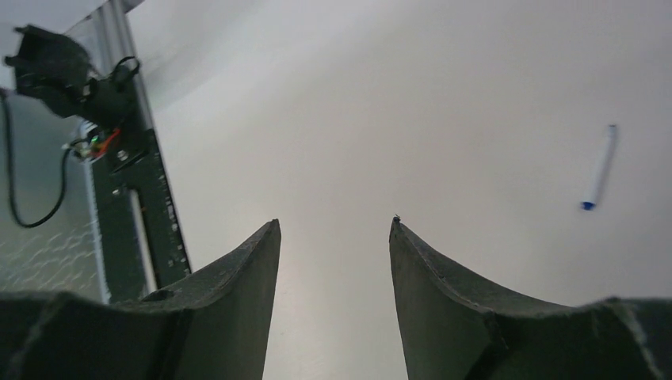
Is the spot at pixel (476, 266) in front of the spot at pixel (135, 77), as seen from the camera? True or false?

true

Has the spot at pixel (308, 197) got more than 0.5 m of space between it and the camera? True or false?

false

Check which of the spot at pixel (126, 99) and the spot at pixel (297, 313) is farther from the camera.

the spot at pixel (126, 99)

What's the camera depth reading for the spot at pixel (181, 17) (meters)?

0.585 m

